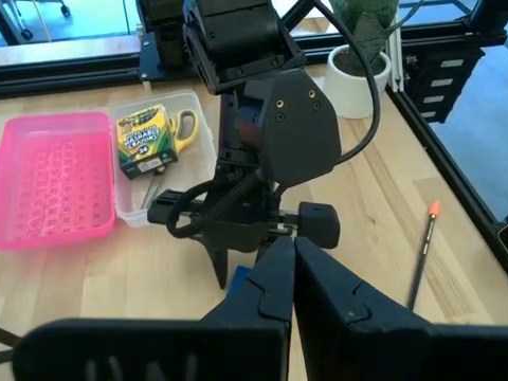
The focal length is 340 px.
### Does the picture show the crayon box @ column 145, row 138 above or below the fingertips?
The crayon box @ column 145, row 138 appears above the fingertips in the picture.

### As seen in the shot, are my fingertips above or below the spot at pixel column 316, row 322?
The fingertips appear above the spot at pixel column 316, row 322 in the shot.

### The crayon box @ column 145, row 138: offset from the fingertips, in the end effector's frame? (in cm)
Shift 17.0 centimetres to the left, 3.2 centimetres down and 36.9 centimetres forward.

